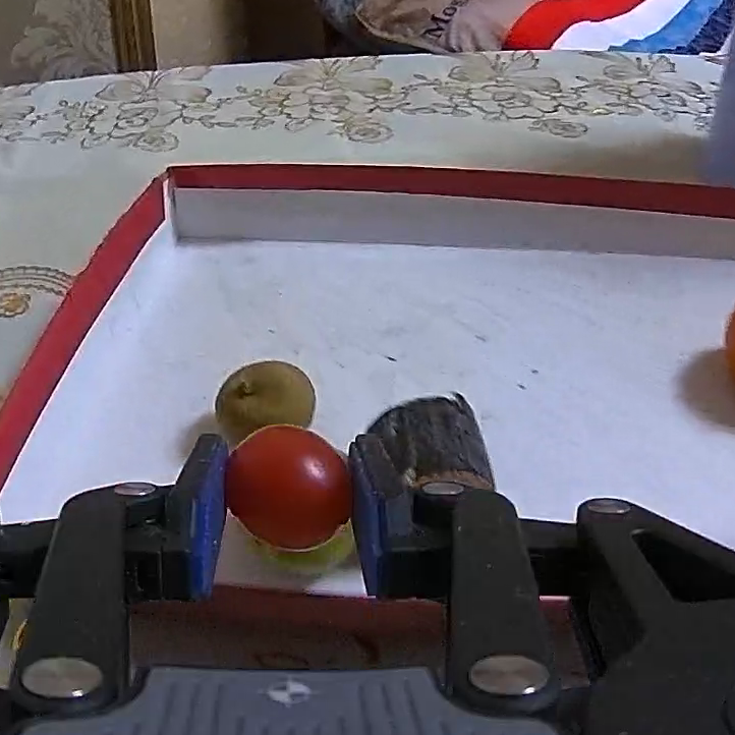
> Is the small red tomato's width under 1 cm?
no
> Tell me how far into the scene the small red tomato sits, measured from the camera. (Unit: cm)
13.6 cm
